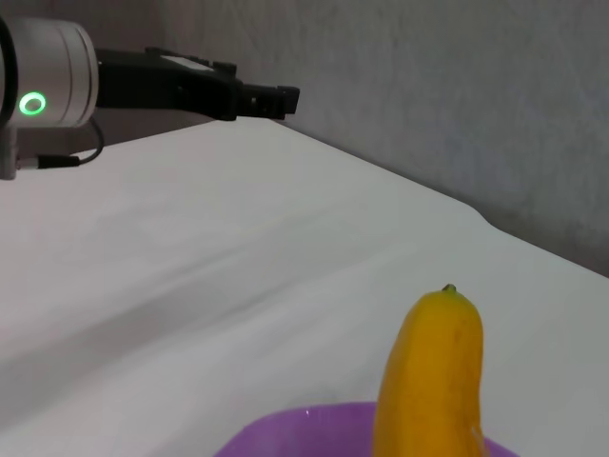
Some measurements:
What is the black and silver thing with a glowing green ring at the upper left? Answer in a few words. Part of a robot arm
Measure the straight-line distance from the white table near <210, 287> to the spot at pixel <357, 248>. The distance is about 6 inches.
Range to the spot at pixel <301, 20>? 27 inches or so.
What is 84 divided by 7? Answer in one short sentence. 84 divided by 7 is 12.
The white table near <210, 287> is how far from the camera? Close to 19 inches.
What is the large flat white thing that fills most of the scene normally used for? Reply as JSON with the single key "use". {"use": "holding things up on a flat surface"}
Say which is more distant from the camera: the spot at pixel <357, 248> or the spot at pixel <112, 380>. The spot at pixel <357, 248> sits farther back.
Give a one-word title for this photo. Robotics
